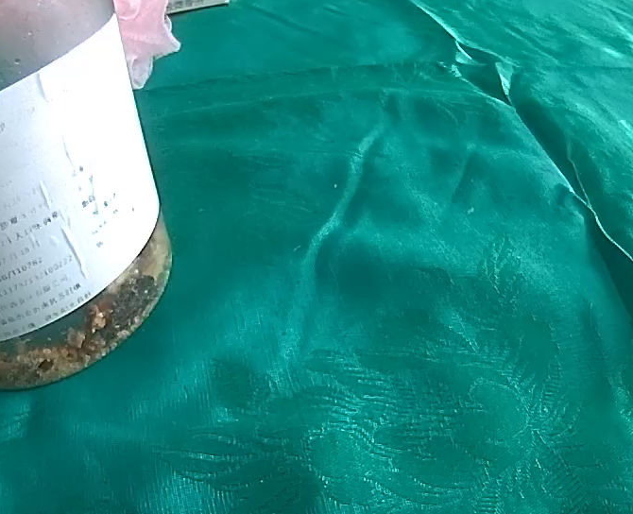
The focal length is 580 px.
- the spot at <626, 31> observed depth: 32.1 cm.
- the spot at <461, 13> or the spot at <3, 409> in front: The spot at <3, 409>.
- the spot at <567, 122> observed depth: 21.4 cm.
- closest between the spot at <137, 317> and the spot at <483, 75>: The spot at <137, 317>.
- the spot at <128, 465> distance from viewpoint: 11.3 cm.
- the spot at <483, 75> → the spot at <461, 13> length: 9.5 cm.
